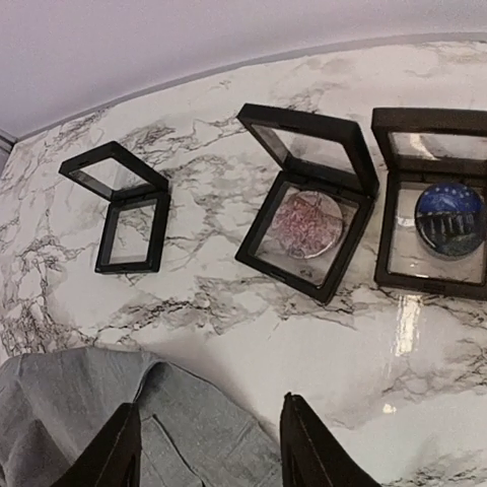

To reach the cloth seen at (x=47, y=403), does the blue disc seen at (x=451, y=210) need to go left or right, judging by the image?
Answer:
Left.
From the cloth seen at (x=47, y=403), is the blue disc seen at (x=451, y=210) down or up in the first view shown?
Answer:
Up.
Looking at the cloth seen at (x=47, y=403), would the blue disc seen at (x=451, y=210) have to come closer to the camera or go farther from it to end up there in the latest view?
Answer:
Farther.
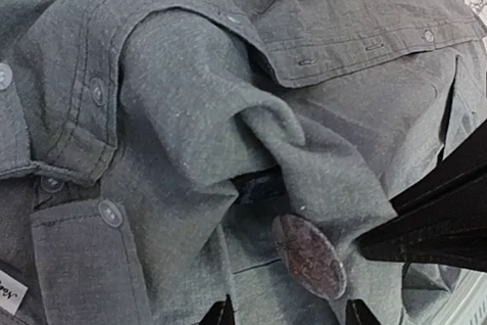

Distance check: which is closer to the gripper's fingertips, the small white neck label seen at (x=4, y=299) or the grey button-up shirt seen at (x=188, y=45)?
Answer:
The grey button-up shirt.
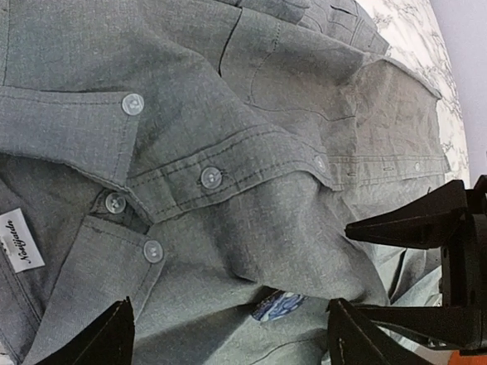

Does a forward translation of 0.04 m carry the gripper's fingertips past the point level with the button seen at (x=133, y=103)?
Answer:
No.
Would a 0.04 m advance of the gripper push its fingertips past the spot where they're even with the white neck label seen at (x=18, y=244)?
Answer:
Yes.
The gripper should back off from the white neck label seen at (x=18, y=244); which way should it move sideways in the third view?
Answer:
Right.
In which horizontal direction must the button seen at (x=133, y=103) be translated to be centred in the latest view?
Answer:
Right.
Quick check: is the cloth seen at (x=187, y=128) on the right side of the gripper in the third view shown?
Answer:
No.
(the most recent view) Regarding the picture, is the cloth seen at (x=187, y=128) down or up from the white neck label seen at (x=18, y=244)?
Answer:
Up.
